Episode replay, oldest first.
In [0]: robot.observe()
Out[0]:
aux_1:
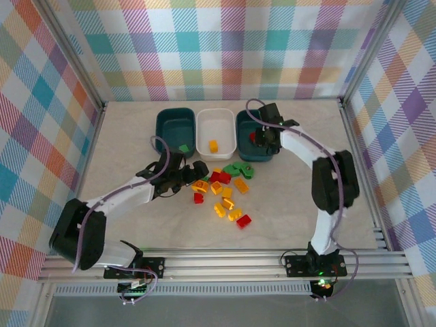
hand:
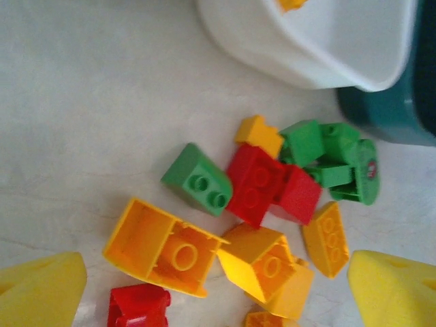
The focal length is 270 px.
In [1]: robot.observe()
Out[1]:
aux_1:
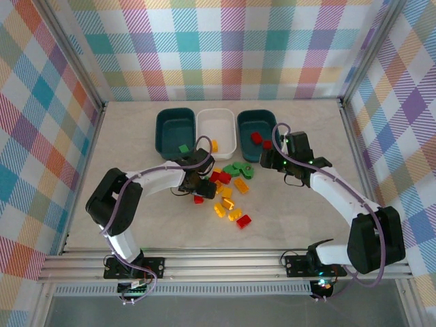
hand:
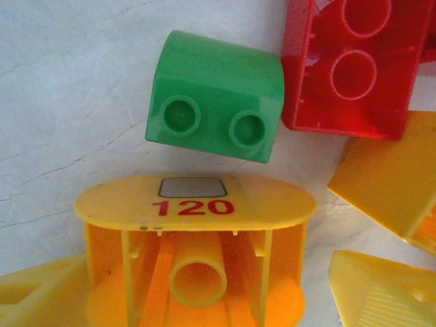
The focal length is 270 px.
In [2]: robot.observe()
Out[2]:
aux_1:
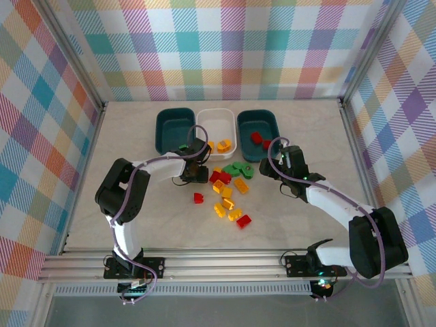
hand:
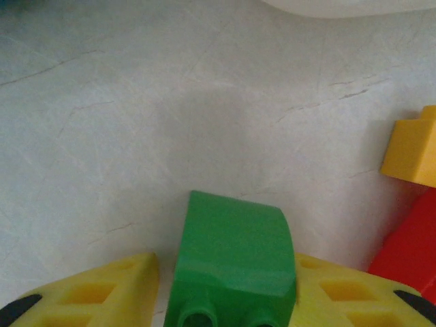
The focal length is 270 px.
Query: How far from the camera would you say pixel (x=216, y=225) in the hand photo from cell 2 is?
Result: ~0.079 m.
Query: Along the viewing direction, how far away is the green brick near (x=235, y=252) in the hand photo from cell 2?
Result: ~0.071 m.
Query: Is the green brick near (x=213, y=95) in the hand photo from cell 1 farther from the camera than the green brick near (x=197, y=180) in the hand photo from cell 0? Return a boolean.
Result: False
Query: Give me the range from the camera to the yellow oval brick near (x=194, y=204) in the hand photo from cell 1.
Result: ~0.066 m.
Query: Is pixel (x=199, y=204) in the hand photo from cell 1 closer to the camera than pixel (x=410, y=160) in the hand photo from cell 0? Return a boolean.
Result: True
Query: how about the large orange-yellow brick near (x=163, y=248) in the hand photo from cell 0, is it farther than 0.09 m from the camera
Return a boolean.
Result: True
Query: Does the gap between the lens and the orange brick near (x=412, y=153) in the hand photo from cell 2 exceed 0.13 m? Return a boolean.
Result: False
